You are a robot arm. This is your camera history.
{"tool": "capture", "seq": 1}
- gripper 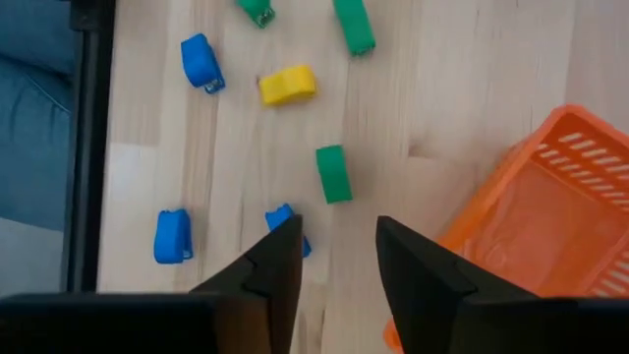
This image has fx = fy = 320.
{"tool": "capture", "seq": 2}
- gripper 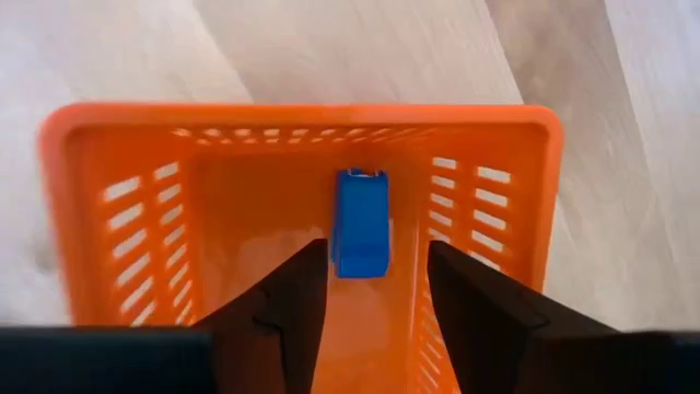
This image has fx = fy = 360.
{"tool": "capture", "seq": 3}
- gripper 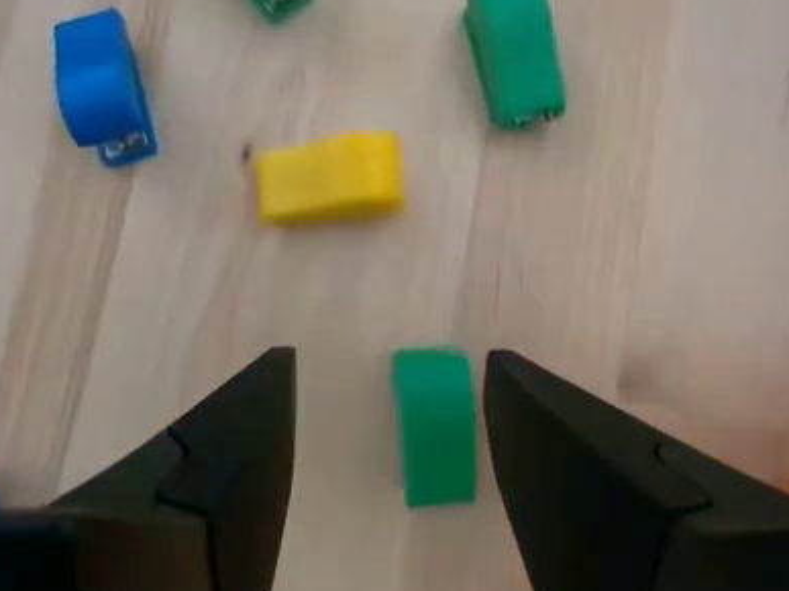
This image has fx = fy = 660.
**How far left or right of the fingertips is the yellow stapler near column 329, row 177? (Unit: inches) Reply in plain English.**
For the yellow stapler near column 329, row 177: 0.5 in to the left.

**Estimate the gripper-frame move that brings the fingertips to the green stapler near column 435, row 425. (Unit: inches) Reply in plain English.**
To get to the green stapler near column 435, row 425: 0.5 in to the right, 1.3 in down and 1.4 in forward.

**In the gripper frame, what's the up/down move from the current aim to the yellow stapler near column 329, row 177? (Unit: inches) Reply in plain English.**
Approximately 0.8 in up.

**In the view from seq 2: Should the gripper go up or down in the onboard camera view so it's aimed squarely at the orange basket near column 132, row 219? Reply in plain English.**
It's up.

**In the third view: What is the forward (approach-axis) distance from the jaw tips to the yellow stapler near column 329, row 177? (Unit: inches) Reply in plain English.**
2.5 in.

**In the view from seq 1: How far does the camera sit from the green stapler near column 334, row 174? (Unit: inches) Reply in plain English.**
The depth is 8.0 in.

